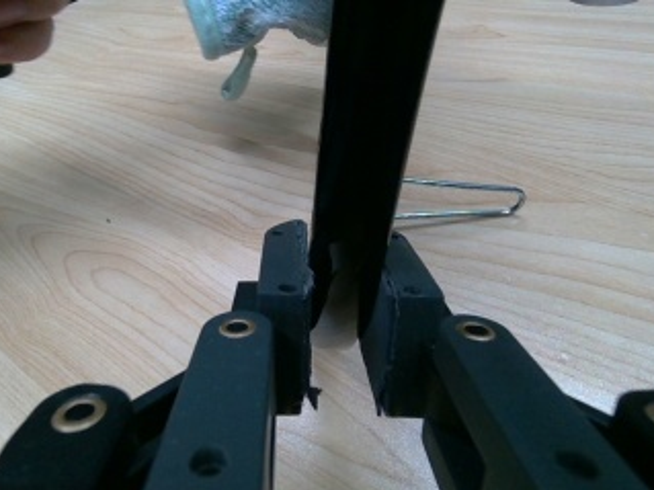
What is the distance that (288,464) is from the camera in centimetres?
12.7

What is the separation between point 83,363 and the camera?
6.18 inches

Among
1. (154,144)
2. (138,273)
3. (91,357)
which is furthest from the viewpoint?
(154,144)

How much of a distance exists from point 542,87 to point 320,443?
0.232m

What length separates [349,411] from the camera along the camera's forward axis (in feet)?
0.448

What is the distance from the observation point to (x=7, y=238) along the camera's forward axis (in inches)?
8.39

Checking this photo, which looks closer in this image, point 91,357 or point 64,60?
point 91,357

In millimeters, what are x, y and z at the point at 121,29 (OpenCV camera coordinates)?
(-203, -213, 424)

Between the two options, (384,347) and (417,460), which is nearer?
(384,347)

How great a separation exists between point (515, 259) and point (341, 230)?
118 millimetres

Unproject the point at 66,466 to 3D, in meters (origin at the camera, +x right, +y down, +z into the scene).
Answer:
(-0.029, 0.025, 0.047)

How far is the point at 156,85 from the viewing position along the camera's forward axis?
0.322m

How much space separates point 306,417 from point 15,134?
294 millimetres

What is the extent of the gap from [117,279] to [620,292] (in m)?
0.192

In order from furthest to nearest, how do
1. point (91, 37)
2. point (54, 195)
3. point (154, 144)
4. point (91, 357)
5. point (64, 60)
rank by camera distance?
point (91, 37) > point (64, 60) > point (154, 144) > point (54, 195) > point (91, 357)

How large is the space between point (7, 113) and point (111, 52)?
0.109 metres

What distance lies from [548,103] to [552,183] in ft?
0.228

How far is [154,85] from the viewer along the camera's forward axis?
1.058 ft

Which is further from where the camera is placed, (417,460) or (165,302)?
(165,302)

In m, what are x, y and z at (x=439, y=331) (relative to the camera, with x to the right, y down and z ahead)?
(0.019, 0.014, 0.075)

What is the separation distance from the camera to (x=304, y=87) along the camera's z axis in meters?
0.292

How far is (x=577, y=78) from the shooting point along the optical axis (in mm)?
262

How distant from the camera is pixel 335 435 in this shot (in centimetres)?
13.2
